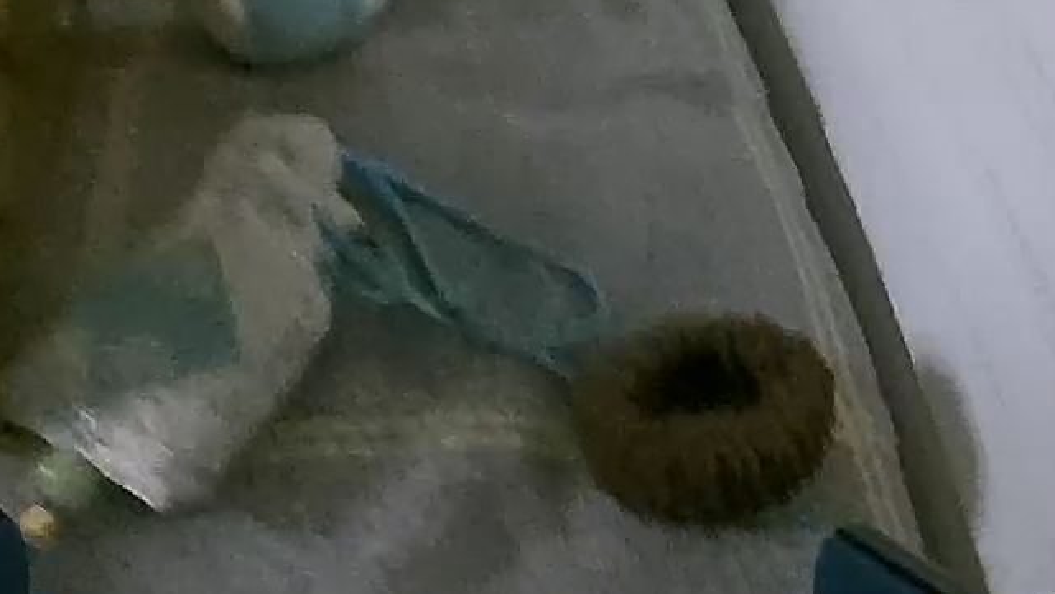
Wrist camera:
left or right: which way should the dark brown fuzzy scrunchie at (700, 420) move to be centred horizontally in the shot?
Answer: left
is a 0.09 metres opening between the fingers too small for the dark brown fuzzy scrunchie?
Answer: no
